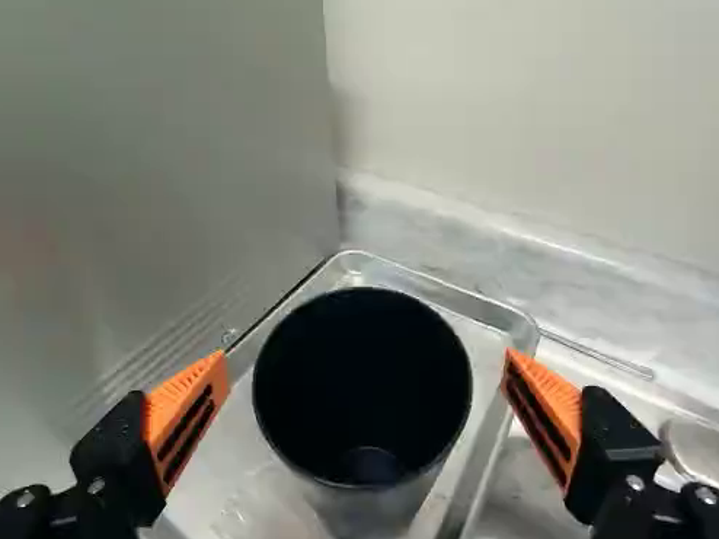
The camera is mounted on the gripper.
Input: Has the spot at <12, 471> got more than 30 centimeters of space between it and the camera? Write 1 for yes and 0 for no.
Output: 0
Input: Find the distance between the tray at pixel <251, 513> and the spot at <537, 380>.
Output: Roughly 21.9 centimeters
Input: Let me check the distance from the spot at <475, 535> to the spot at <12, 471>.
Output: Roughly 28.7 centimeters
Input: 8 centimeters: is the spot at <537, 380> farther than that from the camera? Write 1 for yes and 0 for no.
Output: 1
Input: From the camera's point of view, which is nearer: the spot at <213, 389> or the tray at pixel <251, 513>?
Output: The spot at <213, 389>
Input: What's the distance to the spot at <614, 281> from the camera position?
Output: Roughly 30.9 centimeters
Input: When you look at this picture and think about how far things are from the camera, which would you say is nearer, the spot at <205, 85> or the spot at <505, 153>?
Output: The spot at <205, 85>
